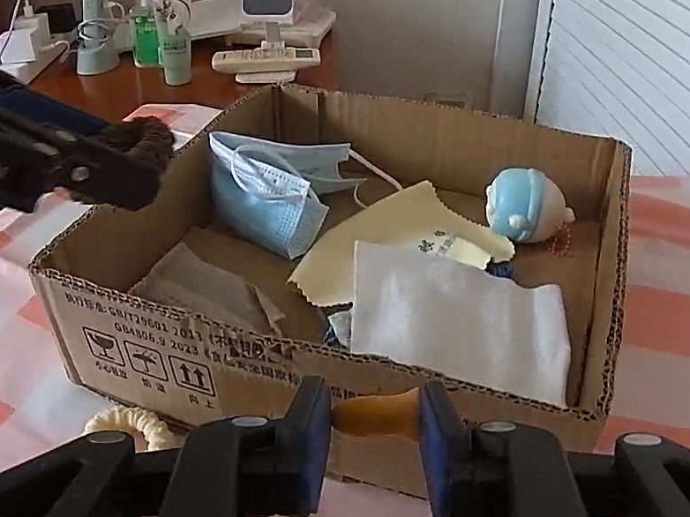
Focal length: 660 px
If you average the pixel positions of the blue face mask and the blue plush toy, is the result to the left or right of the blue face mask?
Right.
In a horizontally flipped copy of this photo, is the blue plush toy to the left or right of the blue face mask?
Left.
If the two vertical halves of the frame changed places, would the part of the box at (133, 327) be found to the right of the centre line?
Yes.
